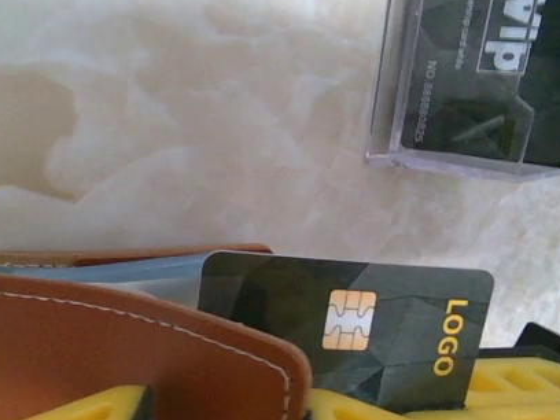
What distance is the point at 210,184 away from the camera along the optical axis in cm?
14.6

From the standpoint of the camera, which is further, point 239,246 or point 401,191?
point 401,191

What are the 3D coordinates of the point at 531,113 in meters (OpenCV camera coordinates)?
(0.082, -0.032, 0.186)

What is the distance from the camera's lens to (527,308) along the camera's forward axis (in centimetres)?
42.9

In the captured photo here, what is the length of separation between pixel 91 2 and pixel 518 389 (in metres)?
0.120

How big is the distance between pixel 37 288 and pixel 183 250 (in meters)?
0.055

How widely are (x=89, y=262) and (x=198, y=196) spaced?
37 millimetres

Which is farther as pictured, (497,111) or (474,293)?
(497,111)

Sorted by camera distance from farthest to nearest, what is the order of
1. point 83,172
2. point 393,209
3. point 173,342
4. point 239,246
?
point 393,209, point 239,246, point 83,172, point 173,342

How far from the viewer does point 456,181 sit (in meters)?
0.265

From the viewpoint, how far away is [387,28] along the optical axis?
186 millimetres

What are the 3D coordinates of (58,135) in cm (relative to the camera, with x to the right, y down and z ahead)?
(-4.7, -1.6, 10.9)

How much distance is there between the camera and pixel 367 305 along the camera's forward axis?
0.095 m

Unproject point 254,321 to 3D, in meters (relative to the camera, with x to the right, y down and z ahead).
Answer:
(-0.004, 0.019, 0.092)

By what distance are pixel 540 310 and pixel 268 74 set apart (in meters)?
0.396

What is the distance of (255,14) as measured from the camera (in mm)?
141

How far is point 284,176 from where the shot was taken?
0.169 meters

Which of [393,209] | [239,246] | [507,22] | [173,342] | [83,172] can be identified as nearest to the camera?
[173,342]

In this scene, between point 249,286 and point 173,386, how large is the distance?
0.068 ft

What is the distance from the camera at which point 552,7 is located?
178 millimetres

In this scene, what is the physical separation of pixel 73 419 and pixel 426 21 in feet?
0.539

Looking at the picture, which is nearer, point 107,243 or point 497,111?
point 107,243

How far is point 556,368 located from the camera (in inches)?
5.25
